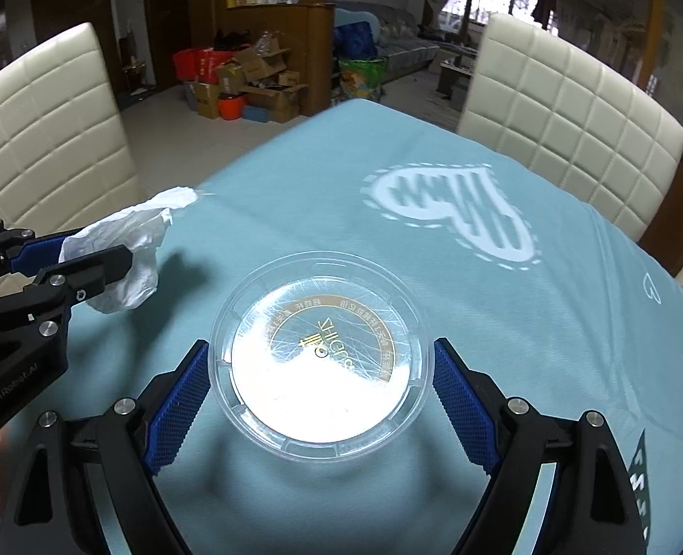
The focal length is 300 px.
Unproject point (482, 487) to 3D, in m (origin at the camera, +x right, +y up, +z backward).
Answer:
(0.077, -0.111, -0.120)

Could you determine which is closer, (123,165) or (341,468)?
(341,468)

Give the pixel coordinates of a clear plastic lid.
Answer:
[320, 355]

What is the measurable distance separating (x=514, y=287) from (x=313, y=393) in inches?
6.74

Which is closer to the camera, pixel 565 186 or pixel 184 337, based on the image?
pixel 184 337

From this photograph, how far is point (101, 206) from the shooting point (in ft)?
1.349

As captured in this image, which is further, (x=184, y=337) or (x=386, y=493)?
(x=184, y=337)

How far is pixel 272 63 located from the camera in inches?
63.95

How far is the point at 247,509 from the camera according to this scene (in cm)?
10.7

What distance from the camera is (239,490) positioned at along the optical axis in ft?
0.370

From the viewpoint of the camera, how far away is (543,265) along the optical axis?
0.721ft

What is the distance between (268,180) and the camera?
0.250 m

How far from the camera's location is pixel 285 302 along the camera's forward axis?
0.125m

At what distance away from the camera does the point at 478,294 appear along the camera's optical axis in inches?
7.69

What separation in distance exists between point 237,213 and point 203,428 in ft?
0.518

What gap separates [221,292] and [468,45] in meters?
5.803

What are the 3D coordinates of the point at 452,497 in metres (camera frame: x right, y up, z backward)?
(0.059, -0.112, -0.117)

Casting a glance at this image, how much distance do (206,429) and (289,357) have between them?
0.067 metres
